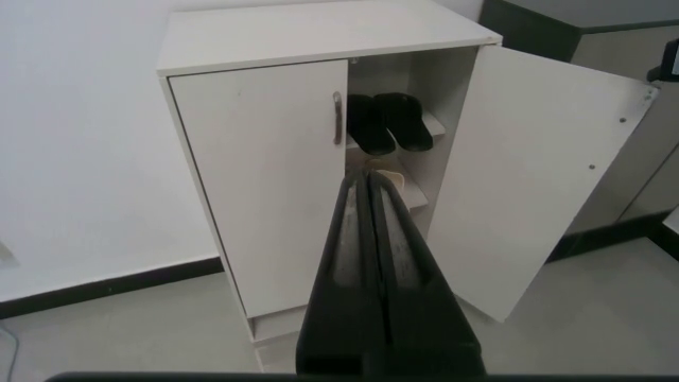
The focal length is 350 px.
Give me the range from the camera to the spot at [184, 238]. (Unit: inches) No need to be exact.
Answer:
Its depth is about 36 in.
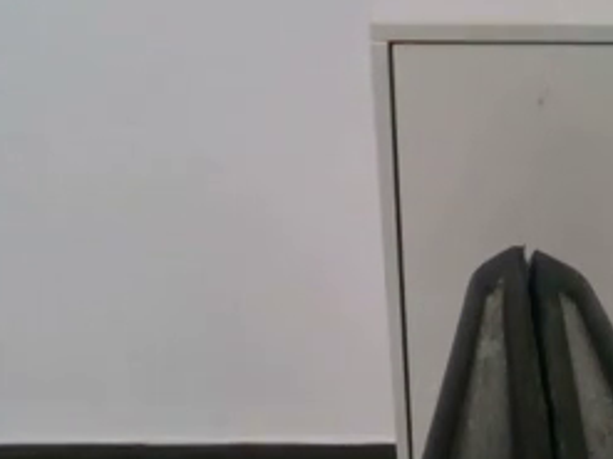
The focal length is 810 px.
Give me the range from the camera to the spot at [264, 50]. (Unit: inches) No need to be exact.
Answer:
Its depth is about 27 in.
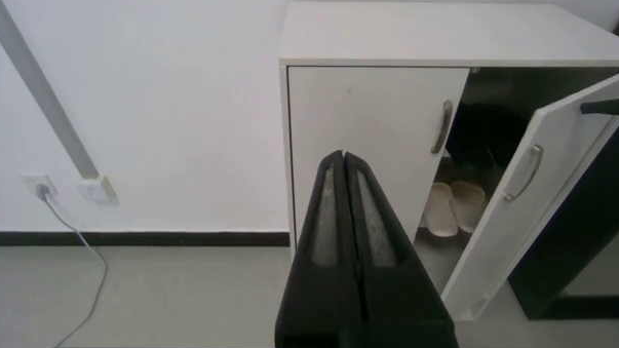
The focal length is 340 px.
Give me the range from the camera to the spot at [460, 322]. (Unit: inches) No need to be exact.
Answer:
Its depth is about 34 in.
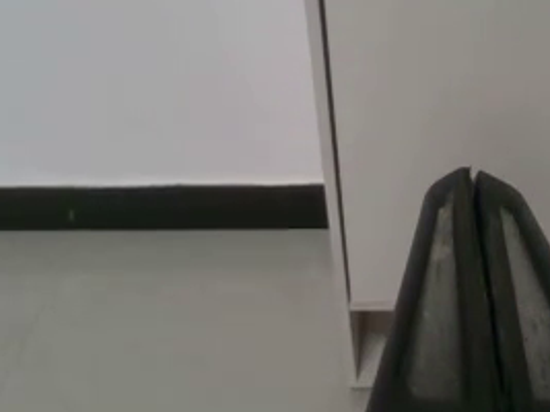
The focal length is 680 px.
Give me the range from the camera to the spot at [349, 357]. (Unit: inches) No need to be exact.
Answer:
Its depth is about 25 in.
